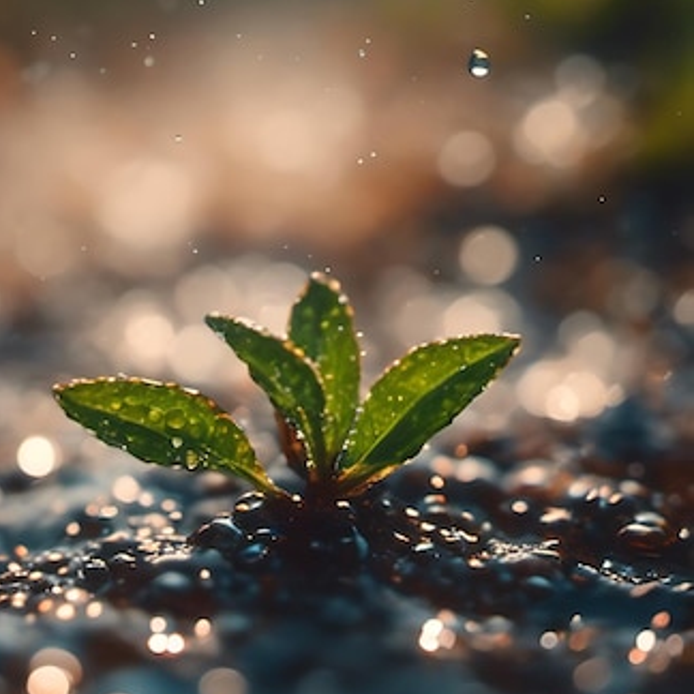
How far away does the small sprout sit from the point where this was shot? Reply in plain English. Around 26.5 cm.
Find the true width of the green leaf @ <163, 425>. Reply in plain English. I'd put it at 1.1 cm.
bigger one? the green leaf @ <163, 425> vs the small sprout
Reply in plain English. The small sprout, at its longest.
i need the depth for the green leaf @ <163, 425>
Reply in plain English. About 26.4 cm.
